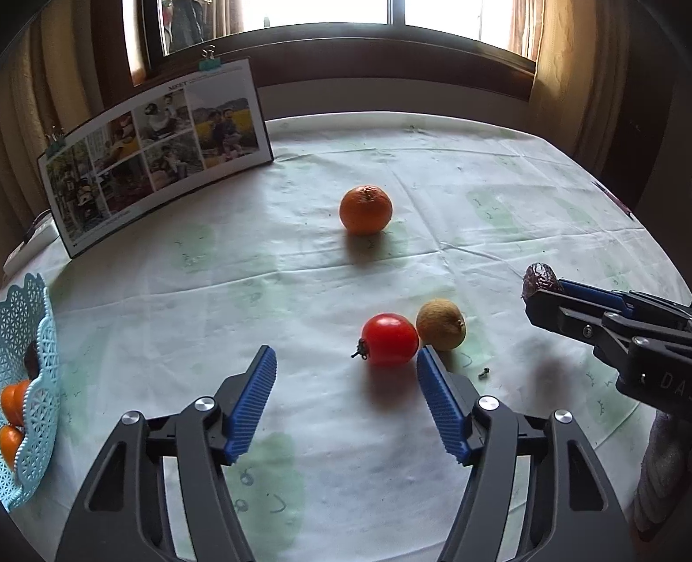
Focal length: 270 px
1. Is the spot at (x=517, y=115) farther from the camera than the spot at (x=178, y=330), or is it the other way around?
spot at (x=517, y=115)
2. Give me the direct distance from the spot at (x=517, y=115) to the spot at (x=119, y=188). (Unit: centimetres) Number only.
99.6
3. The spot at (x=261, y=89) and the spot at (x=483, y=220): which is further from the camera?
spot at (x=261, y=89)
